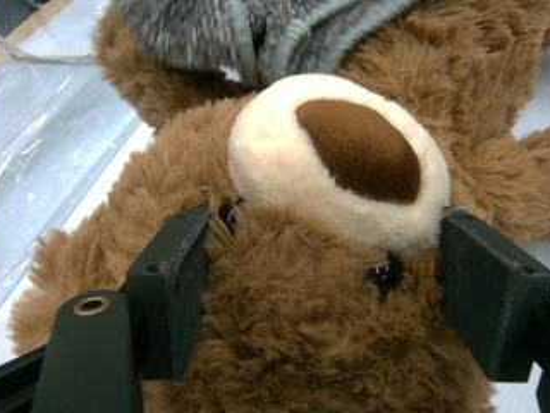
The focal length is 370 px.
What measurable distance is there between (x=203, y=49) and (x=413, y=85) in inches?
3.30

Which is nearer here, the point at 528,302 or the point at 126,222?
the point at 528,302

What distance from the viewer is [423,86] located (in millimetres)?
136

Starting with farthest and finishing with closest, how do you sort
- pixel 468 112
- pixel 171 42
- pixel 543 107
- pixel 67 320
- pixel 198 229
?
pixel 543 107, pixel 171 42, pixel 468 112, pixel 198 229, pixel 67 320

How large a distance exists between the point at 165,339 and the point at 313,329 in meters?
0.03

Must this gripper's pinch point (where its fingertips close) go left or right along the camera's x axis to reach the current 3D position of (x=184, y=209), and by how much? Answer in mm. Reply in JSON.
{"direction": "left", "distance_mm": 36}

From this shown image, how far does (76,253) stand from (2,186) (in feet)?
0.77

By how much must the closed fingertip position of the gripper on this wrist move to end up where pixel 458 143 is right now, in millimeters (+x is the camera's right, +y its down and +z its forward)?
(57, -32, 27)

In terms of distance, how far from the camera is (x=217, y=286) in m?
0.08

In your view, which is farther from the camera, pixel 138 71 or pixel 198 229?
pixel 138 71

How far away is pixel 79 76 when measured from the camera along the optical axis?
1.127 feet

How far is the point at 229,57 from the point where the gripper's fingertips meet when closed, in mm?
83

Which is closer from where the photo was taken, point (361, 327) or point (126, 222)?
point (361, 327)

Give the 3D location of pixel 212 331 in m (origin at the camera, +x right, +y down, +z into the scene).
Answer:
(-0.013, 0.026, 0.079)

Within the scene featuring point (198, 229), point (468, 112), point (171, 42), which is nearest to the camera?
point (198, 229)

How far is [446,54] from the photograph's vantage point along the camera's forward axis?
0.14m

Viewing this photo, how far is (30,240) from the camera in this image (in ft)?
0.79

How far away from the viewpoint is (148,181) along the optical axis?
103mm

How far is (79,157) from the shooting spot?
279 mm

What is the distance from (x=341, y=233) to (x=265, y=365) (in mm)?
31

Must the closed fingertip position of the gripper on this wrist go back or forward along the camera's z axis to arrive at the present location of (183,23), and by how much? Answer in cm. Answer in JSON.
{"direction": "forward", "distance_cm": 3.8}

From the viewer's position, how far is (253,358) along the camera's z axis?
7.5cm

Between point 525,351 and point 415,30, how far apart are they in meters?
0.12

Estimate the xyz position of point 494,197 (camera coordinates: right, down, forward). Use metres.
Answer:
(0.075, -0.003, 0.125)

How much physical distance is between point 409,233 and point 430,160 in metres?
0.02

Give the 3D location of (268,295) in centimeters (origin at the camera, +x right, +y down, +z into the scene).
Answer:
(-0.1, 1.8, 7.7)

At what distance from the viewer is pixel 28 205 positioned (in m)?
0.26
